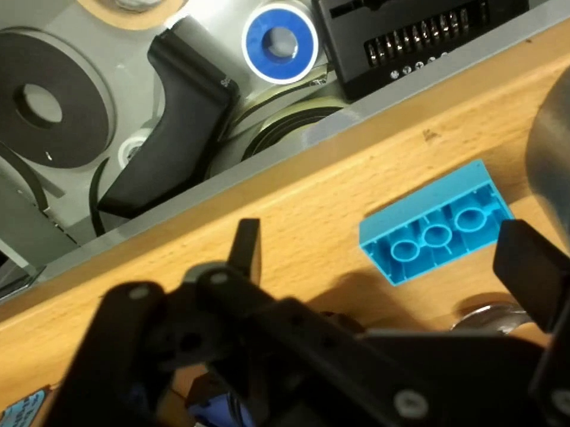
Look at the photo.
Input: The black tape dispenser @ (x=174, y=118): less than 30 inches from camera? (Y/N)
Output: Y
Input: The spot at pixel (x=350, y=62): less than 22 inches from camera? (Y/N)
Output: Y
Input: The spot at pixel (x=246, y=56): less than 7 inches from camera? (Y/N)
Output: N
